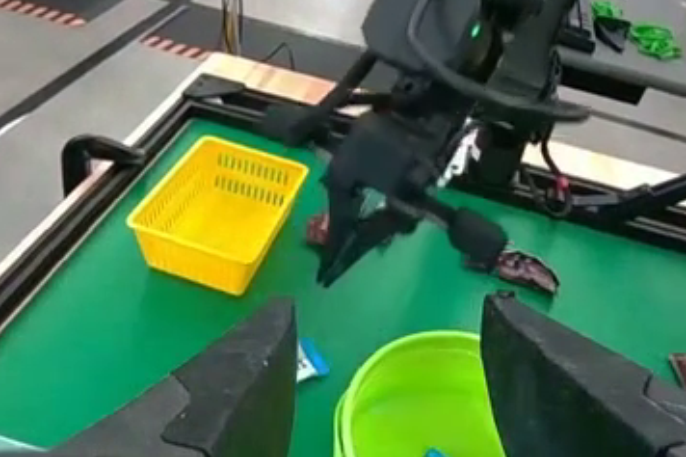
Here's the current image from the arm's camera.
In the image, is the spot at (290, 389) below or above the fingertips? Below
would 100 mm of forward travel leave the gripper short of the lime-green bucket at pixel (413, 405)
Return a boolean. True
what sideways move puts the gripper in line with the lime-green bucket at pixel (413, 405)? Right by 41 mm
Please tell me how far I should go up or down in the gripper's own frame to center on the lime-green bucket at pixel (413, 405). Down by 208 mm
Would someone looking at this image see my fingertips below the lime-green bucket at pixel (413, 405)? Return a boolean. False
